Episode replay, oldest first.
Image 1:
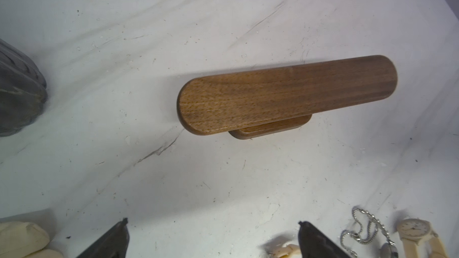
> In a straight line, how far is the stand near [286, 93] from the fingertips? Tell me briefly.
From the end effector fingertips to the stand near [286, 93] it is 13.3cm.
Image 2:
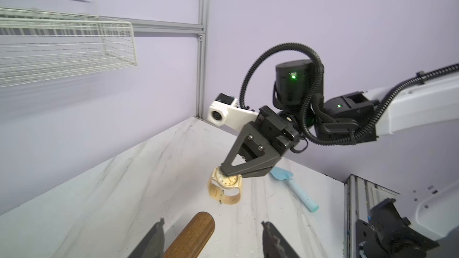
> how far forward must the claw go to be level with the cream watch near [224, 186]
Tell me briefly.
The along-axis distance from the fingertips to the cream watch near [224, 186] works out to 10.7cm.
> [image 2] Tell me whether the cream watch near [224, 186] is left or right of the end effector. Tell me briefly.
For alignment with the cream watch near [224, 186], the direction of travel is right.
